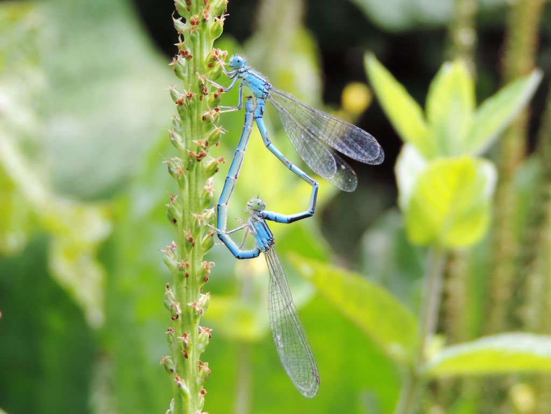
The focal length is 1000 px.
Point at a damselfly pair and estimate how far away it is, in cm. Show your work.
Position in the image: (324, 163)
Edge pixels: (288, 94), (294, 384)
Size in pixels = sqrt((294 - 288)^2 + (384 - 94)^2) = 290 px
Actual size: about 4.1 cm
Distance = focal length * actual size / size in pixels = 1000 * 4.1 / 290 = 14.1 cm
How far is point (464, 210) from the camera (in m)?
0.121
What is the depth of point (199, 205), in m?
0.085
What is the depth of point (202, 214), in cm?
8.4
